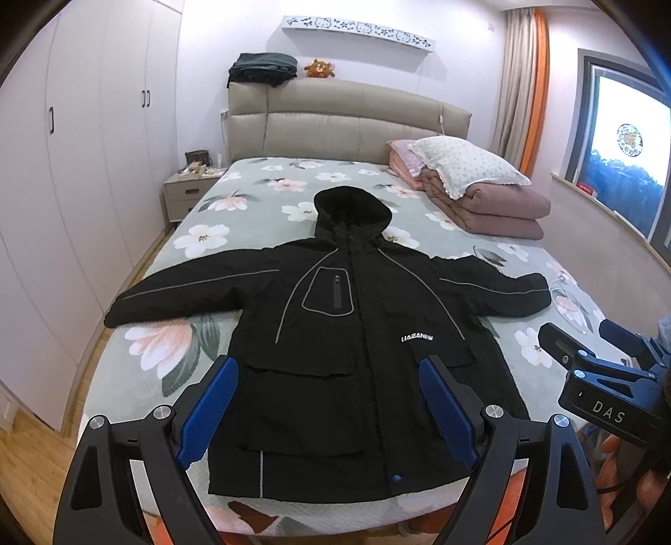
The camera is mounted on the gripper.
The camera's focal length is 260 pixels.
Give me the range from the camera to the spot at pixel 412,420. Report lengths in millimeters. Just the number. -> 359
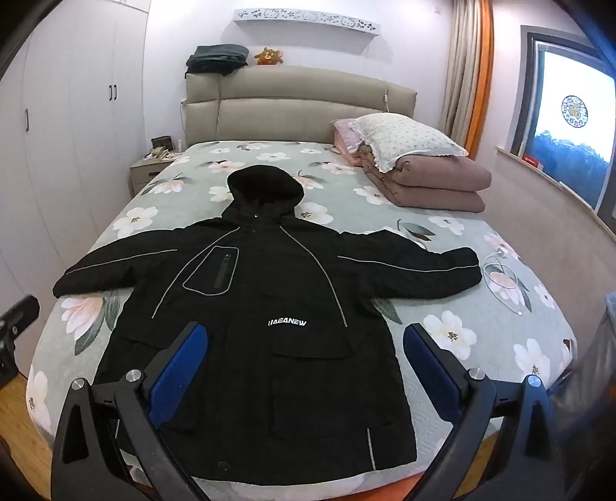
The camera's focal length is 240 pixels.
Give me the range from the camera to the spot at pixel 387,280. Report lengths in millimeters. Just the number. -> 535
